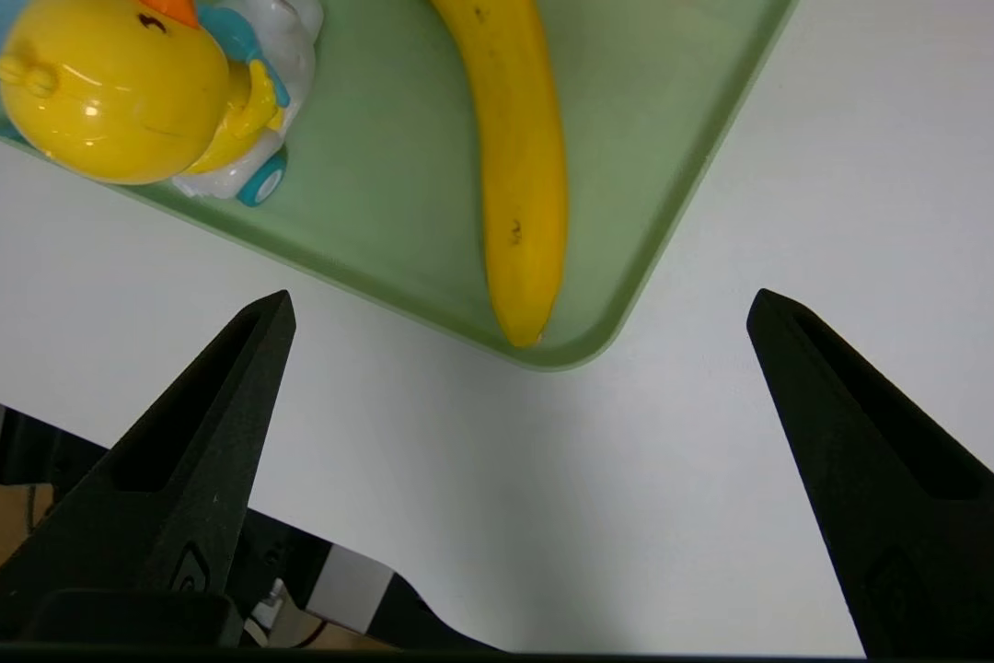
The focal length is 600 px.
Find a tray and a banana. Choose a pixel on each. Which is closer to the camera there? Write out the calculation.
Tray: at (366, 219), depth ~ 26.7 cm
Banana: at (514, 145), depth ~ 21.9 cm
Depths: 21.9 < 26.7
Answer: banana
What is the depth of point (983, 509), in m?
0.070
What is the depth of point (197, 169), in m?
0.221
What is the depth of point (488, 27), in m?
0.210
